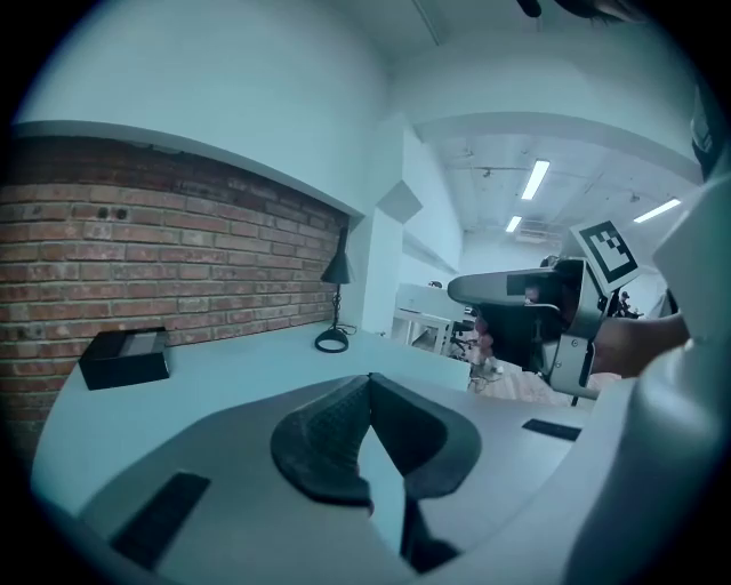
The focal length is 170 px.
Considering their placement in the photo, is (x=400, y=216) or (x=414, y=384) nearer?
(x=414, y=384)

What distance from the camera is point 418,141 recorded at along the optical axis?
0.97 m

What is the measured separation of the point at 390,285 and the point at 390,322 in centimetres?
30.3

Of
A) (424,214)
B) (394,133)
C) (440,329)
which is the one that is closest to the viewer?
(394,133)

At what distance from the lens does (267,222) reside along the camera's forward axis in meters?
0.65

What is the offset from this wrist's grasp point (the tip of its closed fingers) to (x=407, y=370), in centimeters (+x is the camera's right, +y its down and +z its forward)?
(13.7, 23.1, 45.9)

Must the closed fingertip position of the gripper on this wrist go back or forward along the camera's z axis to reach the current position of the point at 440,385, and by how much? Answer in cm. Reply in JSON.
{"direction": "forward", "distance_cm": 37.6}

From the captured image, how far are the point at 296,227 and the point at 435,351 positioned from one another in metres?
1.42

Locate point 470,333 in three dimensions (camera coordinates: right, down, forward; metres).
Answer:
(1.869, 0.766, 2.792)

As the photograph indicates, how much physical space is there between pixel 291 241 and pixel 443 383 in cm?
85.8

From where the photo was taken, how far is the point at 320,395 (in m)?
0.07

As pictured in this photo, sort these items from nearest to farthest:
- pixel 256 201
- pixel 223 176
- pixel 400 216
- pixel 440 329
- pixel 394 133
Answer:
pixel 223 176 → pixel 256 201 → pixel 394 133 → pixel 400 216 → pixel 440 329

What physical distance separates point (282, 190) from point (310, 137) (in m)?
0.26

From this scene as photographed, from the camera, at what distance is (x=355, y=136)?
0.79 meters

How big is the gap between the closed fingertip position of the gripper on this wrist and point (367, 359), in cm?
55.9

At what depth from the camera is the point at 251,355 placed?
1.679 feet

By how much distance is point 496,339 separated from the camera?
5.97 inches

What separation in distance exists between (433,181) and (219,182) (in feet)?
7.57

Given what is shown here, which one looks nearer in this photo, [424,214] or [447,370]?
[447,370]

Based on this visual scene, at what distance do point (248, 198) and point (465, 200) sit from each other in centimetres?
419.7

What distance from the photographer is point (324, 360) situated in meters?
0.58

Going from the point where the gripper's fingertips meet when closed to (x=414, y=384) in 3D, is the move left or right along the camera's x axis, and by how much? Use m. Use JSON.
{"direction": "right", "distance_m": 0.140}

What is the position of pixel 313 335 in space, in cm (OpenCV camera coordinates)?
(-25.0, 21.3, 78.6)

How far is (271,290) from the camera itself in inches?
28.45

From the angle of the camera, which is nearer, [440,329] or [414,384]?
[414,384]

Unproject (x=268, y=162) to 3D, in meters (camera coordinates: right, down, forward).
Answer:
(-0.345, -0.455, 0.482)

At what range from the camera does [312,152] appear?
0.61 meters
